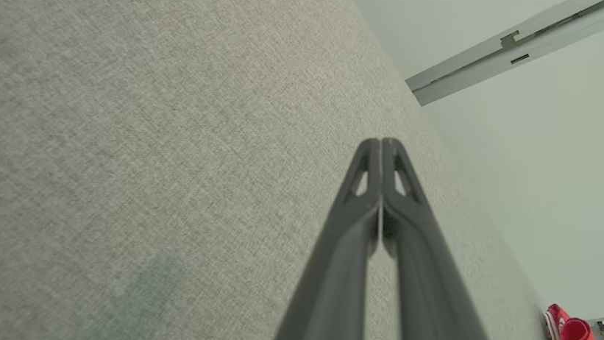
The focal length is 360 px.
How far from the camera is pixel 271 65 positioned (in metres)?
0.237

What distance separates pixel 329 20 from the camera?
0.315 meters

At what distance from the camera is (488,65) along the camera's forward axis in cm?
64.9

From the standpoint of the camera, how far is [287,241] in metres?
0.206

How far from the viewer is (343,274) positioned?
0.067m

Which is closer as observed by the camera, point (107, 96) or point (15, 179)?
point (15, 179)

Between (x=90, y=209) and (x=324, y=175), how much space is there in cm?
13.2

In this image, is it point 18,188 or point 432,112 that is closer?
point 18,188

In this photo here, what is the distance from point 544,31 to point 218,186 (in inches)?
26.72

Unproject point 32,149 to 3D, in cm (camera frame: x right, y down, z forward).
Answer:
(-9.4, -0.8, 14.2)

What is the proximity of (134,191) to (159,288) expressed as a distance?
4.0cm

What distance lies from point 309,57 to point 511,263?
0.438 metres

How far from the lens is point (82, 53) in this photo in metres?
0.160

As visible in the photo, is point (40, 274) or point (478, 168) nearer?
point (40, 274)

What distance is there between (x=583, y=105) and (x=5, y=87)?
2.762 ft

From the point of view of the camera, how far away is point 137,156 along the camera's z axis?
0.165 metres

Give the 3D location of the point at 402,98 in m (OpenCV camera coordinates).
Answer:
(0.114, -0.080, 0.385)

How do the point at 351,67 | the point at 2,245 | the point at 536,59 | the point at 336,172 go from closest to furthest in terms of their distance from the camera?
the point at 2,245 < the point at 336,172 < the point at 351,67 < the point at 536,59

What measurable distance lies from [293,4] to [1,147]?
0.693ft

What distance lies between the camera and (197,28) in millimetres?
204

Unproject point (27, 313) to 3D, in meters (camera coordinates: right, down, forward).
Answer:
(-0.087, 0.045, 0.133)

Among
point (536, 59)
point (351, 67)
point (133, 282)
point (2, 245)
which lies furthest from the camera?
point (536, 59)

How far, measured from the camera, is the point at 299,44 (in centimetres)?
26.8
